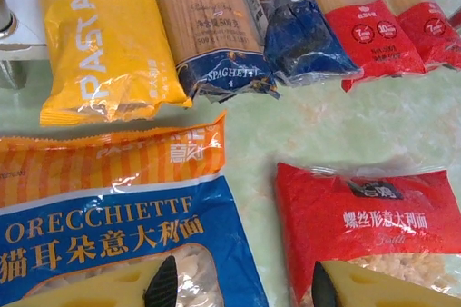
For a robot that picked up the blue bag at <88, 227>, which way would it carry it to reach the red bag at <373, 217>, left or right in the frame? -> right
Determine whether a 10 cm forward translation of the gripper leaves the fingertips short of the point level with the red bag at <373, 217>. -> yes
